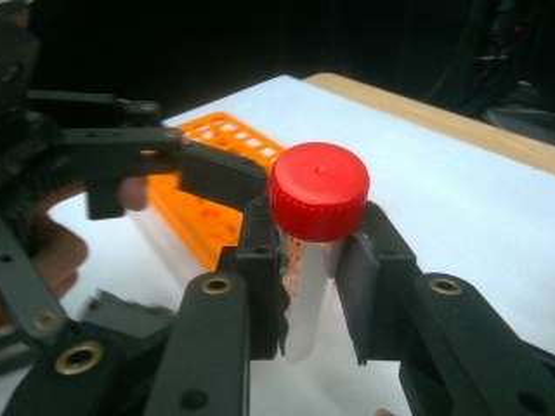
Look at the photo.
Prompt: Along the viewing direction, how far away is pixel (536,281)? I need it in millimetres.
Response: 282 millimetres

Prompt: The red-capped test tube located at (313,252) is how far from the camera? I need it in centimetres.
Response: 7.6 centimetres

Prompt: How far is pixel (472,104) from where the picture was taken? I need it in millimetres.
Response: 1655 millimetres

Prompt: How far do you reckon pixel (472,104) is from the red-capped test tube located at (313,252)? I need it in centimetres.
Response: 184.9 centimetres

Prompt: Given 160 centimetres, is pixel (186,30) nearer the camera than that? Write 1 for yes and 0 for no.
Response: 1

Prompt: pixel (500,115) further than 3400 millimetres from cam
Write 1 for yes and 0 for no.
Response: 0

